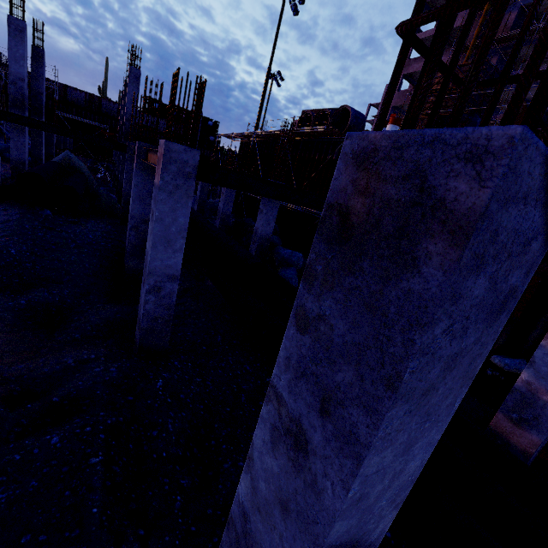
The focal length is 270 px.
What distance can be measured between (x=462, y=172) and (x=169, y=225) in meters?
5.09

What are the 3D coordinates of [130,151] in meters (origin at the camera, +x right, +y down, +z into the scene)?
(-6.63, -5.68, 12.67)

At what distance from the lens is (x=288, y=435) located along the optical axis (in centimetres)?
132

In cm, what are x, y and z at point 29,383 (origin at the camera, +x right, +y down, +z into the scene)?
(-400, 179, 448)

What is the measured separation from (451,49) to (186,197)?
41.8 metres

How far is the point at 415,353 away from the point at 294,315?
1.98ft

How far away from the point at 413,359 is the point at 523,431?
5461 mm

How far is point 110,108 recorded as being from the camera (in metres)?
40.2

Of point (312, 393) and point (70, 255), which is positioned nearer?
point (312, 393)

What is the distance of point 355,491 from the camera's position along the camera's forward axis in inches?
40.4

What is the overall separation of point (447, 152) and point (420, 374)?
0.69 m

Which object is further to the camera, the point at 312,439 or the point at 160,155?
the point at 160,155

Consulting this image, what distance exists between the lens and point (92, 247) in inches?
416

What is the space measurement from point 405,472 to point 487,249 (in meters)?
1.07

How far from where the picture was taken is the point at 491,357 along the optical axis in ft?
27.5

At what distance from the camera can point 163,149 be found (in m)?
4.63

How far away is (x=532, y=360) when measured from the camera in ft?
14.1

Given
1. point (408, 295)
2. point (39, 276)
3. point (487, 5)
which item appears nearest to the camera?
point (408, 295)

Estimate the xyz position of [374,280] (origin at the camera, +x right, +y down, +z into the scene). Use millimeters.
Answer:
(354, 23, 964)

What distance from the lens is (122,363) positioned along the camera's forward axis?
520cm

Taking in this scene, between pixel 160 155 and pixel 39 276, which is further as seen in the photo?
pixel 39 276

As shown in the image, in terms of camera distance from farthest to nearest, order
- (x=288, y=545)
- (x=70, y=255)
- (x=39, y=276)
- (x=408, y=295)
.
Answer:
(x=70, y=255)
(x=39, y=276)
(x=288, y=545)
(x=408, y=295)

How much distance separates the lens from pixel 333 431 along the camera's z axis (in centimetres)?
108
